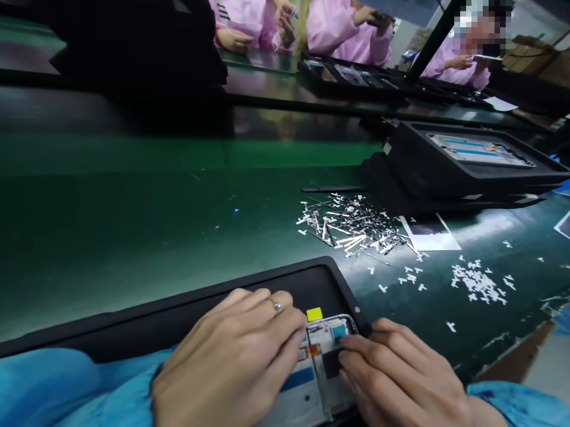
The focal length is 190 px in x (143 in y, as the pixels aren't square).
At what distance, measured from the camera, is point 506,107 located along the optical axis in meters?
0.845

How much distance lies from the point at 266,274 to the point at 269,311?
64mm

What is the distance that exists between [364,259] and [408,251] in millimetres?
70

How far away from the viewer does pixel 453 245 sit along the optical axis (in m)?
0.235

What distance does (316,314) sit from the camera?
0.169 meters

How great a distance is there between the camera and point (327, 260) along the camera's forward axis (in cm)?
19.3

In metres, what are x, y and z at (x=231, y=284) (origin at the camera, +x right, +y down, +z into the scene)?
(-0.046, 0.085, 0.184)

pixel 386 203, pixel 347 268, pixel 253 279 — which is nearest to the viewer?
pixel 253 279

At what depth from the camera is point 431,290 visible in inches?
7.59

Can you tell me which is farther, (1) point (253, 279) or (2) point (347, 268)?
(2) point (347, 268)

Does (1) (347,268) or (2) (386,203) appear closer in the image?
(1) (347,268)

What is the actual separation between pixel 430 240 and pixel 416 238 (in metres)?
0.024

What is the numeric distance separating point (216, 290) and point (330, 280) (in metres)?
0.104

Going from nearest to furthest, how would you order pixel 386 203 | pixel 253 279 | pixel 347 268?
pixel 253 279
pixel 347 268
pixel 386 203

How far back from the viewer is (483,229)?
262mm

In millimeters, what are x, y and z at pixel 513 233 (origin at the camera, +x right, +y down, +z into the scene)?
(417, 49, 258)

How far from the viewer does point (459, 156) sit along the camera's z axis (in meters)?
0.185

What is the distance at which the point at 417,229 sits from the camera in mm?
250

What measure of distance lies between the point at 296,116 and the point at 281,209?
1.432m

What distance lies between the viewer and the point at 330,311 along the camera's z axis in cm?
17.1

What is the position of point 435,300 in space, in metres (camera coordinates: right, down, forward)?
(0.174, 0.137, 0.185)

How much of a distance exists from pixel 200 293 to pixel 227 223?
0.098 metres
